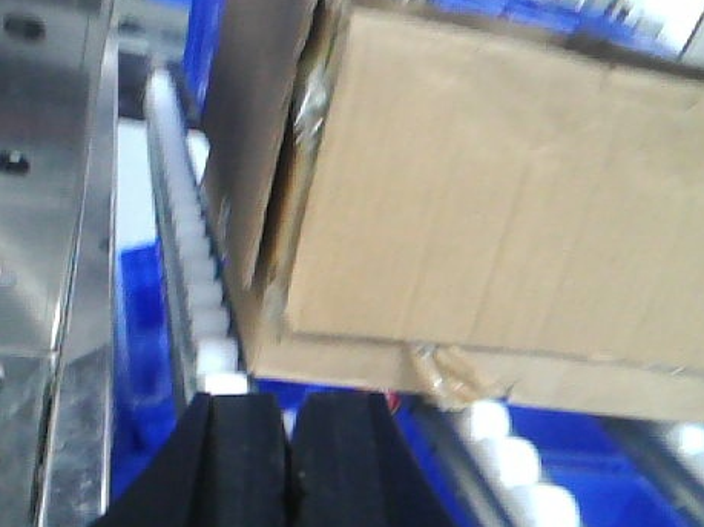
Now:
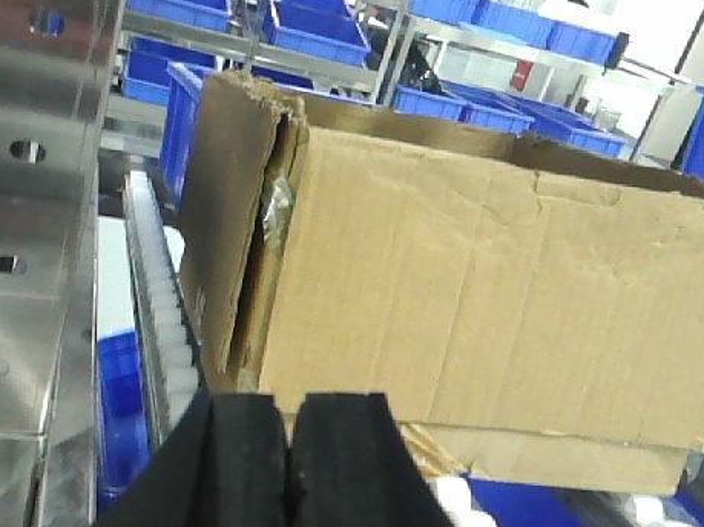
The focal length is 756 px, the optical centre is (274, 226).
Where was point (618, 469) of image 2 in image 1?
[666, 397]
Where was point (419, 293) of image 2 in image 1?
[465, 205]
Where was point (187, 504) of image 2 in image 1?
on the gripper
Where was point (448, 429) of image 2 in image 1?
[488, 352]
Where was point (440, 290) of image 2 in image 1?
[489, 202]
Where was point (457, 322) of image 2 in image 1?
[505, 238]
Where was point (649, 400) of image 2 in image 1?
out of view
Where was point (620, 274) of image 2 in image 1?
[690, 189]
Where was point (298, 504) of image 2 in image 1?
on the gripper
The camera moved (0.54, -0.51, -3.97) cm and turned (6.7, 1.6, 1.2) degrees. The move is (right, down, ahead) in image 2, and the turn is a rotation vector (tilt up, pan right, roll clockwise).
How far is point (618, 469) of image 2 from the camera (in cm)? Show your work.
In image 1: (666, 397)
Lens distortion: small
With the camera's turn undone = (666, 397) rotated by (-6.7, -1.6, -1.2) degrees = (657, 481)
Disparity in x = 657 - 618 = 39 px
Pixels from centre = 657 - 274 = 383 px
Depth = (focal length · move right - pixels from centre · move ahead) / disparity = (756 · 0.54 - 383 · (-3.97)) / 39 = (408.24 - (-1520.51)) / 39 = 1928.75 / 39 = 49.5 cm
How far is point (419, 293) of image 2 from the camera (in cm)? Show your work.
In image 1: (465, 205)
Lens distortion: small
With the camera's turn undone = (465, 205) rotated by (-6.7, -1.6, -1.2) degrees = (444, 290)
Disparity in x = 444 - 419 = 25 px
Pixels from centre = 444 - 274 = 170 px
Depth = (focal length · move right - pixels from centre · move ahead) / disparity = (756 · 0.54 - 170 · (-3.97)) / 25 = (408.24 - (-674.9)) / 25 = 1083.14 / 25 = 43.3 cm
